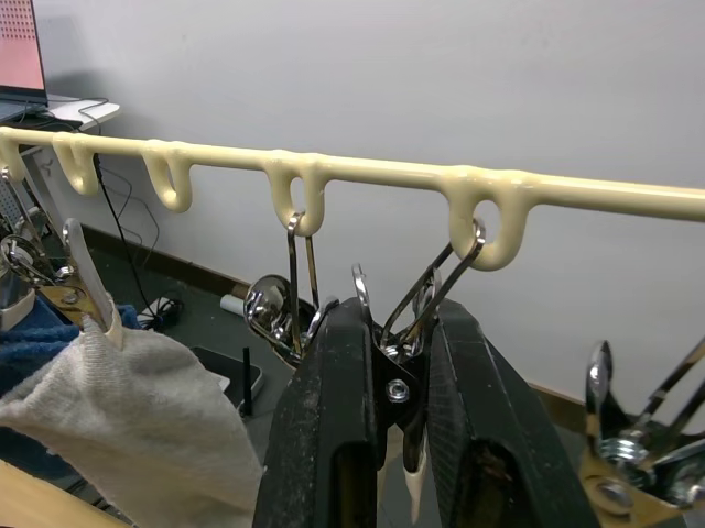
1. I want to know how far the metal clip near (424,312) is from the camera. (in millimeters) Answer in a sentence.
The image puts the metal clip near (424,312) at a depth of 86 millimeters.
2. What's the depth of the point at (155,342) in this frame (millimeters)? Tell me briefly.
The depth at the point at (155,342) is 170 millimeters.
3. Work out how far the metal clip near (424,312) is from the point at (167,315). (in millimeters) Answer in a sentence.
The vector from the metal clip near (424,312) to the point at (167,315) has a length of 1253 millimeters.
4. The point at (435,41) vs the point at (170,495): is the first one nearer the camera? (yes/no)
no
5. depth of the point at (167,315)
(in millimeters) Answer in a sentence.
The point at (167,315) lies at roughly 1210 millimeters from the camera.
